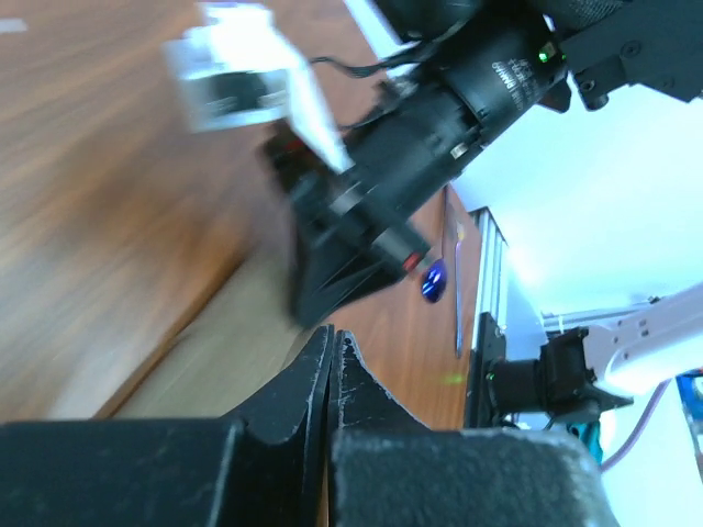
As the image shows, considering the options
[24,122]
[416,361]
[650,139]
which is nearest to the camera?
[24,122]

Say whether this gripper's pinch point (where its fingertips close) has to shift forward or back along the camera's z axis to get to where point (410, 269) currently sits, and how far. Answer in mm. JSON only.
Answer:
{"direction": "forward", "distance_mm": 89}

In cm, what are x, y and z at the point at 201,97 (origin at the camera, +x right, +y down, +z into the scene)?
(-5.6, -6.1, 15.1)

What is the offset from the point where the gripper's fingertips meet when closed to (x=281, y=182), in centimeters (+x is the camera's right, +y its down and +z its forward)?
(-2.7, -6.3, 4.7)

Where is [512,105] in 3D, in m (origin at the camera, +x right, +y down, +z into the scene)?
(0.072, -0.076, 0.200)

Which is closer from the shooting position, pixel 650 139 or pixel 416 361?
pixel 416 361

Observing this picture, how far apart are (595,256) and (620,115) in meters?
0.250

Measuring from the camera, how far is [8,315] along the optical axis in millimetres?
168

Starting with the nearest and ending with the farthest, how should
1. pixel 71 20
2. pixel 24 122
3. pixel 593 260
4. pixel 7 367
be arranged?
pixel 7 367
pixel 24 122
pixel 71 20
pixel 593 260

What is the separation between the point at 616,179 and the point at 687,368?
32.2 cm

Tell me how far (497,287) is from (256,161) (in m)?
0.465

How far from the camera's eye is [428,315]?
0.461 m

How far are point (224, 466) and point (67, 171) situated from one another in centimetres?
21.3

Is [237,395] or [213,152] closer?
[237,395]

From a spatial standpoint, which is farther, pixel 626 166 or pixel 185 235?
pixel 626 166

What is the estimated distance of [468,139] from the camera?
0.203m

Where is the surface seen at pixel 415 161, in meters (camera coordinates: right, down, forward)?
(0.027, -0.049, 0.201)

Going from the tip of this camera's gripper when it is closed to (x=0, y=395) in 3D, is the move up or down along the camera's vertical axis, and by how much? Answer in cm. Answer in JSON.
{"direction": "down", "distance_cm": 2.5}

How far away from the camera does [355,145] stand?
0.667 feet

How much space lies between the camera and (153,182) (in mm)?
234

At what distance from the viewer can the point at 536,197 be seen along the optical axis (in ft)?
2.115

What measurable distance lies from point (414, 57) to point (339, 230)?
0.292ft

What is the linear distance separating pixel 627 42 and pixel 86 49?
25.3 cm

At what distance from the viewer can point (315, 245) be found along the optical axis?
21.9 centimetres

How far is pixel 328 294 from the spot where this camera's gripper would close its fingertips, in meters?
0.113

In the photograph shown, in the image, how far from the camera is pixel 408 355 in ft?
1.336

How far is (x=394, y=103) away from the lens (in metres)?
0.201
